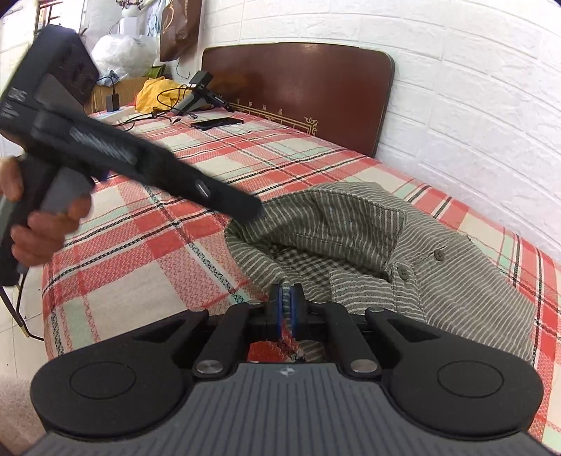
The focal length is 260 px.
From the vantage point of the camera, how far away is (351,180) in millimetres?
431

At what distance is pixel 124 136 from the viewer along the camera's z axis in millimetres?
99

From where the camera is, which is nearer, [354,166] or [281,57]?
[354,166]

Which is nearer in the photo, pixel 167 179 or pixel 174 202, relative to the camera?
pixel 167 179

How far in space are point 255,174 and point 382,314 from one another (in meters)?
0.357

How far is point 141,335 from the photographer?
67mm

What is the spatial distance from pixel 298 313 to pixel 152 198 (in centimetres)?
29.9

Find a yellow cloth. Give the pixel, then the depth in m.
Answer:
(154, 93), 0.812 m

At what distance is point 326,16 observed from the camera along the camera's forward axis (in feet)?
1.651

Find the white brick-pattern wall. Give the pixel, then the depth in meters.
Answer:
[473,105], 0.366 meters

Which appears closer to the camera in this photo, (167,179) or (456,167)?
(167,179)

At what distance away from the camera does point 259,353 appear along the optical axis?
168 millimetres

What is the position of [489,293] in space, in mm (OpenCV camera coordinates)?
(175, 57, 173)

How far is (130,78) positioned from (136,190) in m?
1.209

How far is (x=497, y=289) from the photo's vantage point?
0.177 metres

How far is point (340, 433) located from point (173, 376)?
38mm

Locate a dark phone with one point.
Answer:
[217, 122]

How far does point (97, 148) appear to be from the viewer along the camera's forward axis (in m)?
0.092

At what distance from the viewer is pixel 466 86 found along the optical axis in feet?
1.185

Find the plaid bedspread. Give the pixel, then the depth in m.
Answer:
(140, 252), 0.239 m

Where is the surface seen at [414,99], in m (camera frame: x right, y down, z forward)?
(0.262, -0.263, 0.452)

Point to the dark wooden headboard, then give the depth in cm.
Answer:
[298,87], 64.2 cm
